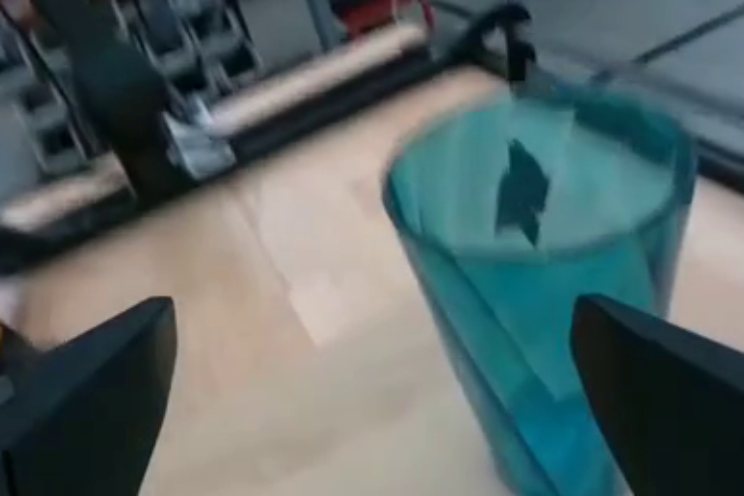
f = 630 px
For the fingertips to be even with the teal tumbler at (x=539, y=289), the arm must advance 4.8 centimeters.
With respect to the fingers, the teal tumbler at (x=539, y=289) is located on the right.
